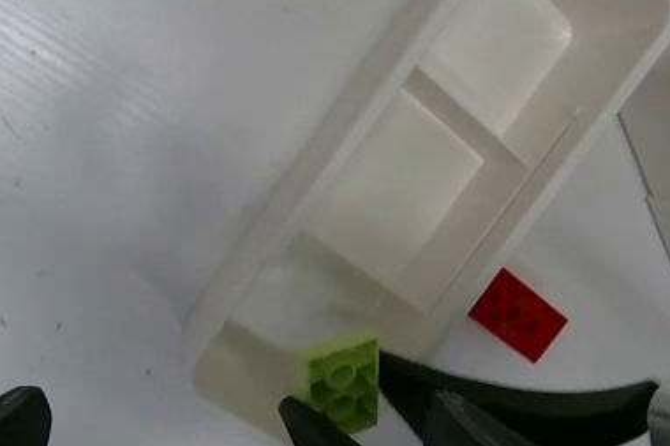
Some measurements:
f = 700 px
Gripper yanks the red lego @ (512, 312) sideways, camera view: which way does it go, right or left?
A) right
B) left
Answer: B)
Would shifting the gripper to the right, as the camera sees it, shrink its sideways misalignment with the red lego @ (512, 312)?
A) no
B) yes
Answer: B)
